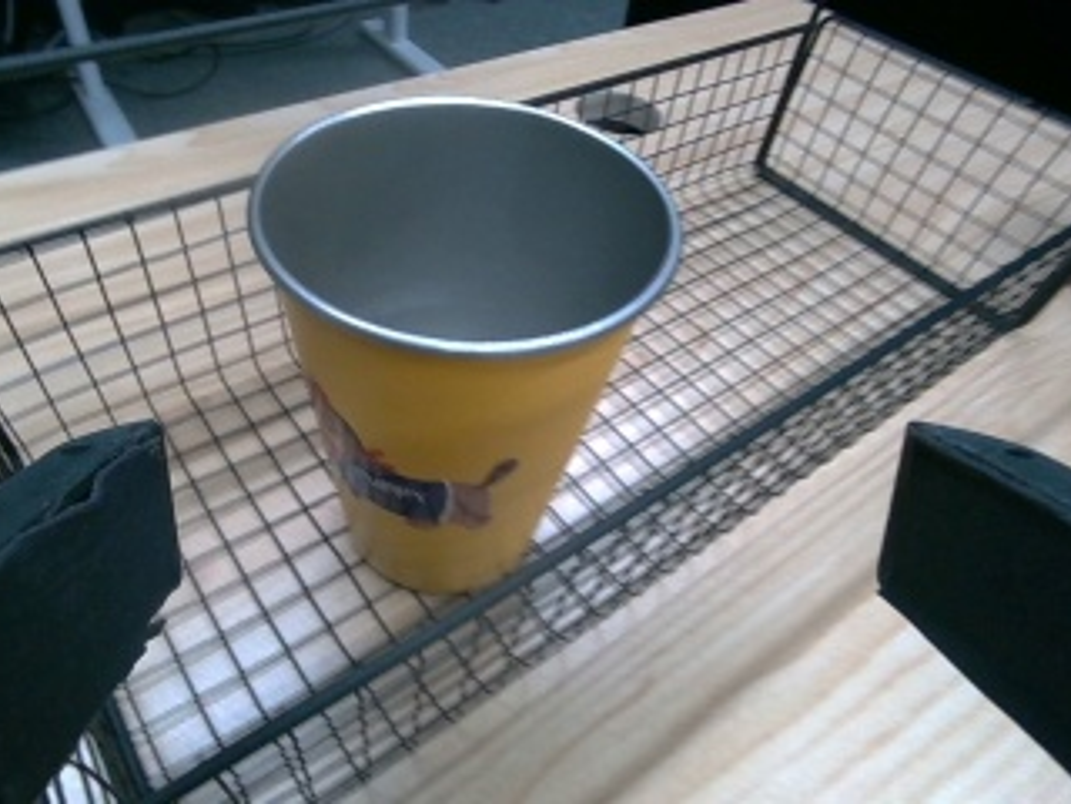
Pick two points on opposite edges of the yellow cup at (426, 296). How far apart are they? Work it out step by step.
Physical size ≈ 9.8 cm
Edges: (332, 472), (527, 109)
Apparent size = √((527 - 332)² + (472 - 109)²) = 412 px
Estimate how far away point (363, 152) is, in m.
0.171
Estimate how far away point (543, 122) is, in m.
0.170
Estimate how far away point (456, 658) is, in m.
0.201
